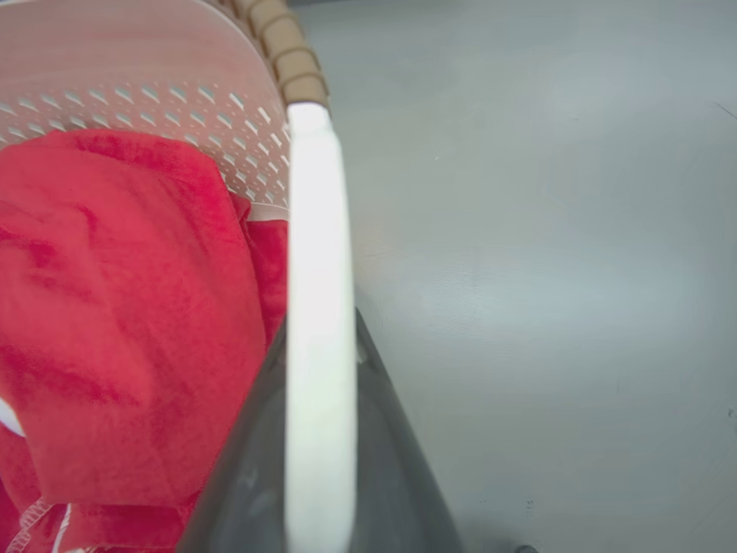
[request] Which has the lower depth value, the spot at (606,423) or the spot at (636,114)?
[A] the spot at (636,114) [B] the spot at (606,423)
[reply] [B]
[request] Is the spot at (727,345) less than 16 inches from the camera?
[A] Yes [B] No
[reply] [A]
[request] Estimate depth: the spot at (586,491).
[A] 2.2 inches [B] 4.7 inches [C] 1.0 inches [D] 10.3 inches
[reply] [D]
